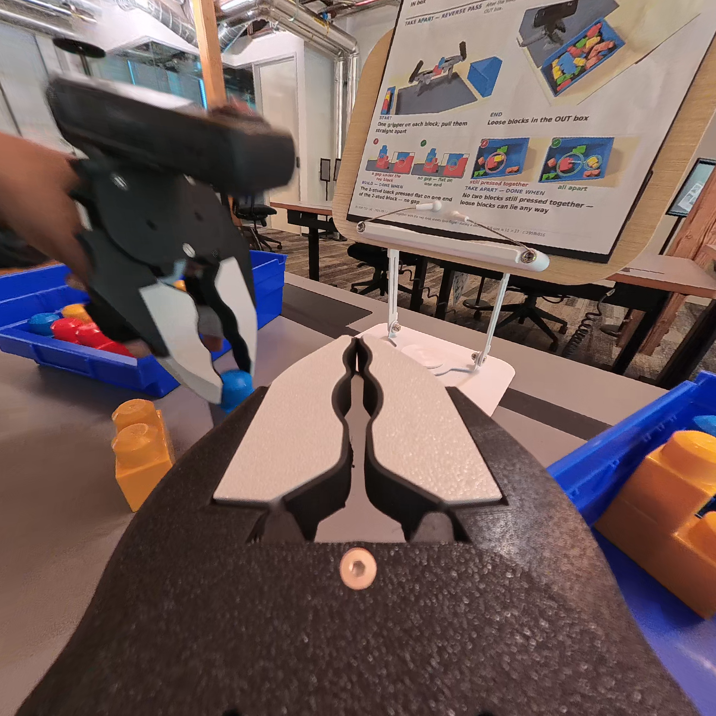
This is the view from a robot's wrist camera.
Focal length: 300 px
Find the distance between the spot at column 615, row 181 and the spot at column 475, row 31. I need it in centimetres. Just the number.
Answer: 20.8
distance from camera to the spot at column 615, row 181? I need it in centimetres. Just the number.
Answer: 24.0
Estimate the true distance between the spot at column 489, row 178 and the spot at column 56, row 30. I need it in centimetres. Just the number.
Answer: 746.5
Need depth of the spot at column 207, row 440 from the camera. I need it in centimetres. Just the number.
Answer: 7.7
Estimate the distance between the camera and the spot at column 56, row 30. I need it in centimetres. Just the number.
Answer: 428.5
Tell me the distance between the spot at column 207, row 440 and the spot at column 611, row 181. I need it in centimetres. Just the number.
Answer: 33.5
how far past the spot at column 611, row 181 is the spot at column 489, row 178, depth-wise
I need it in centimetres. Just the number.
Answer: 5.3
